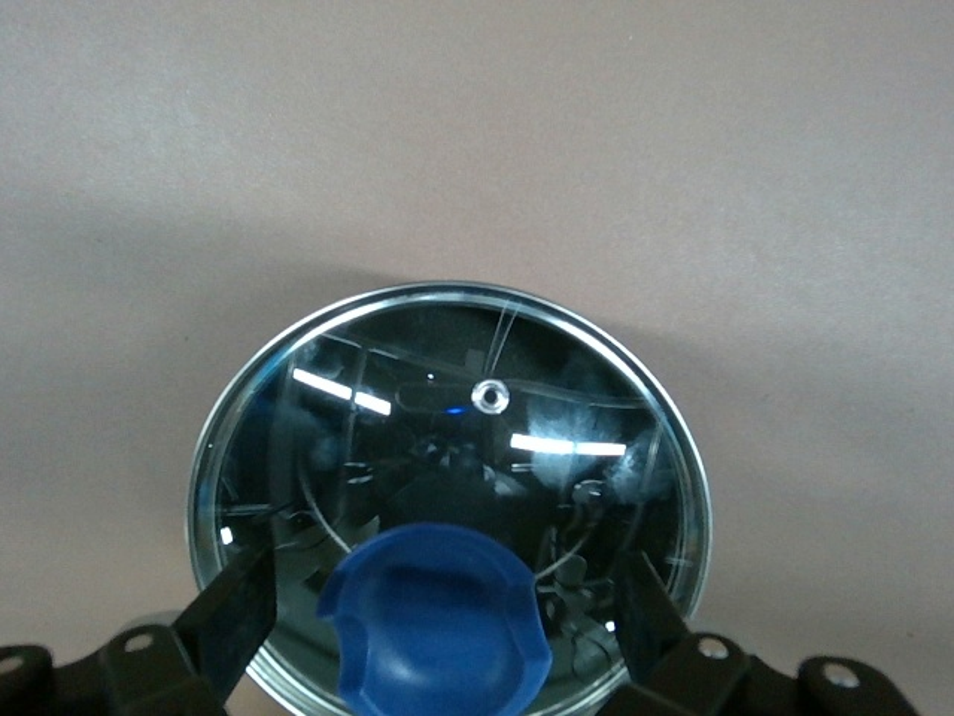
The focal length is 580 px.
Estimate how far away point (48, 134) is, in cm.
24.9
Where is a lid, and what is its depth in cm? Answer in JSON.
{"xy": [471, 406], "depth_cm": 22.9}
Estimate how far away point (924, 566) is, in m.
0.280
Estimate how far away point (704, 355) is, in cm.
26.1
